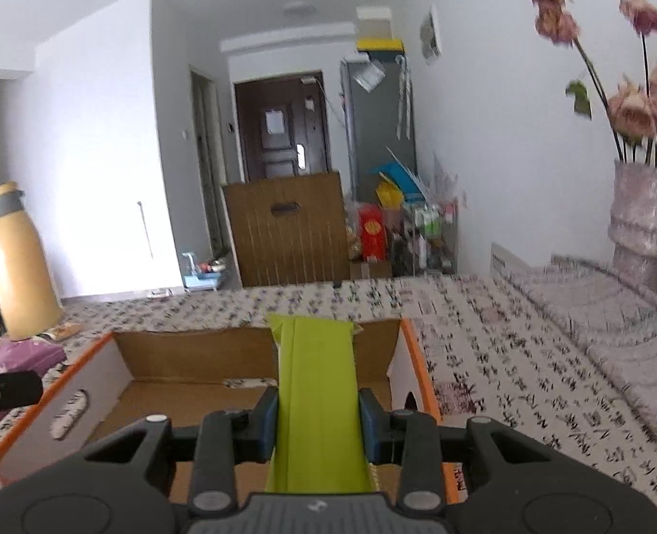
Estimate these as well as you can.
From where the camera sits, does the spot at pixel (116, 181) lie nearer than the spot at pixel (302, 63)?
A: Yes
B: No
A
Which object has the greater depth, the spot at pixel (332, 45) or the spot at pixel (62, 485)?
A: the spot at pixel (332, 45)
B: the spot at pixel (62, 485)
A
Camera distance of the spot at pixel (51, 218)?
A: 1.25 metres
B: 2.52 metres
B
